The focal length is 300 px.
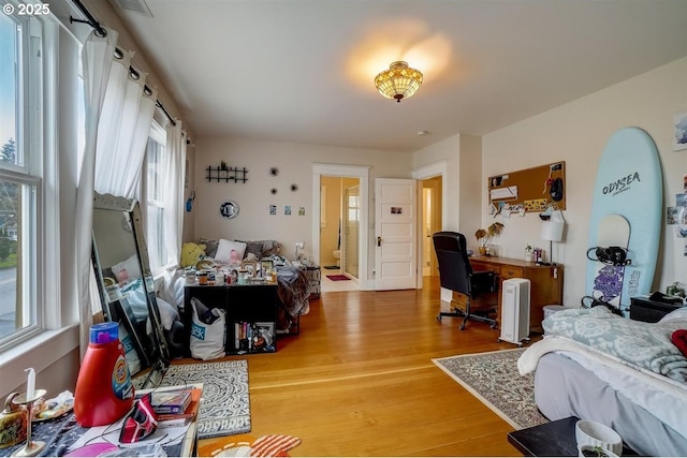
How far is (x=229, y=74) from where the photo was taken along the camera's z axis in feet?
9.16

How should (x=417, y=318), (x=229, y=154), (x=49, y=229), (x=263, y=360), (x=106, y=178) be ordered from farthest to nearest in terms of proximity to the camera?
(x=229, y=154), (x=417, y=318), (x=263, y=360), (x=106, y=178), (x=49, y=229)

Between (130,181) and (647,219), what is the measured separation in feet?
13.7

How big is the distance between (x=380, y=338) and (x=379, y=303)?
4.78 feet

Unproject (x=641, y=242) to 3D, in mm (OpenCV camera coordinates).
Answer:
(2615, 123, 2664)

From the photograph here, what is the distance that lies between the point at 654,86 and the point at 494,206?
6.85 feet

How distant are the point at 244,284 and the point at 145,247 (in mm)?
856

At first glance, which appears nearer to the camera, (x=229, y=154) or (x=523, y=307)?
(x=523, y=307)

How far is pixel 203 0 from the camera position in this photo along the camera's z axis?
6.11 ft

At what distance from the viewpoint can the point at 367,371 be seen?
247cm

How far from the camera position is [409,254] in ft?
18.5

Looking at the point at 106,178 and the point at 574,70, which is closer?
the point at 106,178

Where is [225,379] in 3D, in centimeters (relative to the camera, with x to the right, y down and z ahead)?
(-89, 114, 230)

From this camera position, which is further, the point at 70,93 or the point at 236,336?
the point at 236,336

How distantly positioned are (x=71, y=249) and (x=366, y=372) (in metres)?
2.10

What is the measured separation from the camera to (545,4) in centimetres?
186

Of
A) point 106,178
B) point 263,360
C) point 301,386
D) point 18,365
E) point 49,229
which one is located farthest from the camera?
point 263,360

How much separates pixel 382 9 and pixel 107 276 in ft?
7.58

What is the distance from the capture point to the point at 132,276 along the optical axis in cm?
207

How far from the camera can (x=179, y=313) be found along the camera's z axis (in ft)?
9.84

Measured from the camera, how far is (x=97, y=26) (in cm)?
155

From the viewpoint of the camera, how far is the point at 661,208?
2.58m

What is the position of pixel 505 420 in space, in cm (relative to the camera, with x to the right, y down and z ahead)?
(99, 117, 185)
